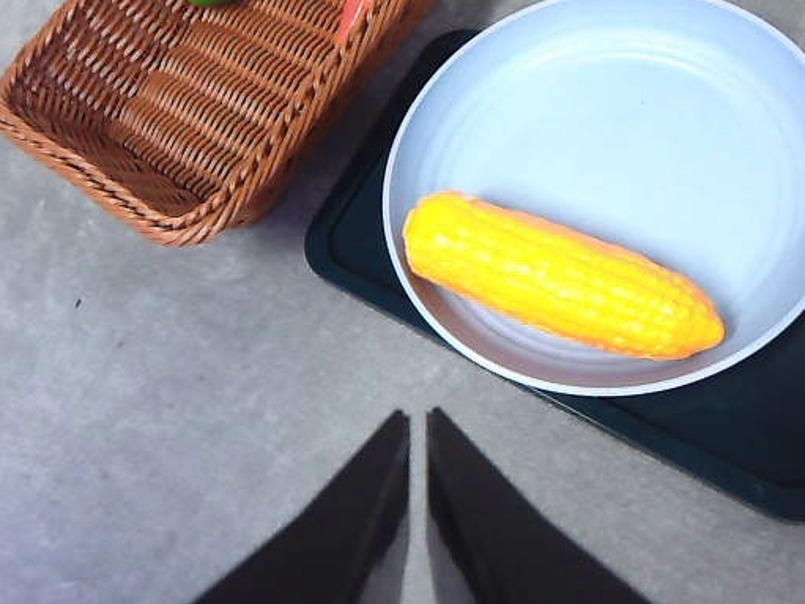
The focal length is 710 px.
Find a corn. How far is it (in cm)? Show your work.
Position in the image: (578, 286)
Endpoints: (406, 225), (722, 338)
Apparent size = √((722 − 406)² + (338 − 225)²) = 336 px
Physical size ≈ 13.4 cm
Depth = focal length × physical size ÷ apparent size = 710 × 13.4 ÷ 336 = 28.3 cm
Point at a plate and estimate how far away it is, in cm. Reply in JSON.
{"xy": [648, 119], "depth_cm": 34.0}
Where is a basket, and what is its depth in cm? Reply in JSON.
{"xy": [178, 111], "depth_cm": 42.4}
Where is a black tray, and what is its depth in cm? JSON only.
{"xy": [785, 428], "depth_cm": 27.5}
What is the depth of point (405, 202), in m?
0.341
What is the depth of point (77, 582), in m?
0.335
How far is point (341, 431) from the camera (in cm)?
32.8
